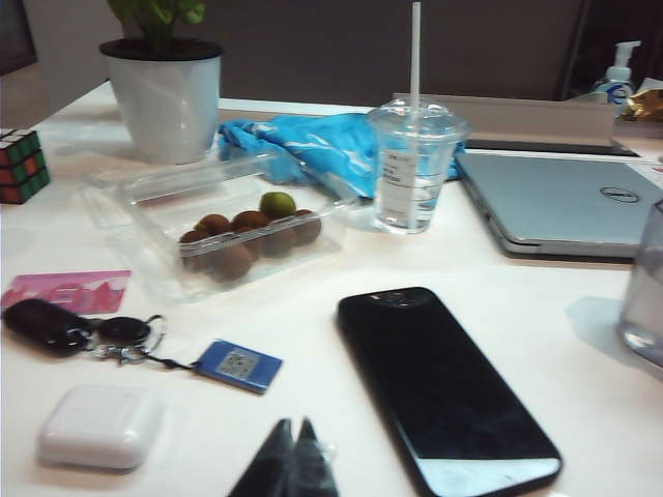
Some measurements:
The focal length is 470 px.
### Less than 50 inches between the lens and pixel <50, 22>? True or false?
False

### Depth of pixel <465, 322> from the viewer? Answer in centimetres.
It's roughly 35.4 centimetres from the lens.

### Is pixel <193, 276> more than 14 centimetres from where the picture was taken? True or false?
True

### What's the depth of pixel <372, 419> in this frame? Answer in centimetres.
It's about 27.4 centimetres away.

